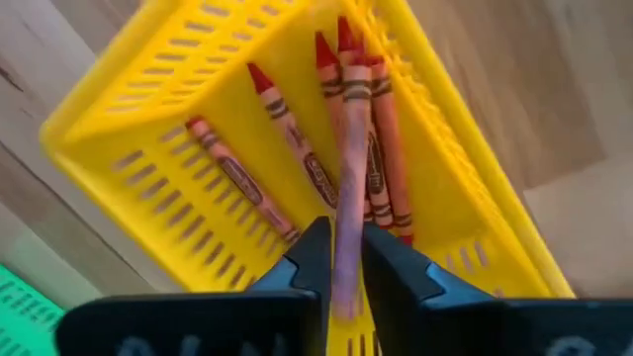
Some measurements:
<question>which way does the yellow tray @ 168,75 move in the image to get to the red crayon @ 201,130, up or down?</question>
<answer>Down</answer>
<question>Say right or left: where are the gripper jaws relative to the yellow tray @ 168,75 in the photo?</question>
<answer>Right</answer>
<question>hey, is the red crayon @ 201,130 to the right of the gripper right now? Return a boolean.</question>
<answer>False</answer>
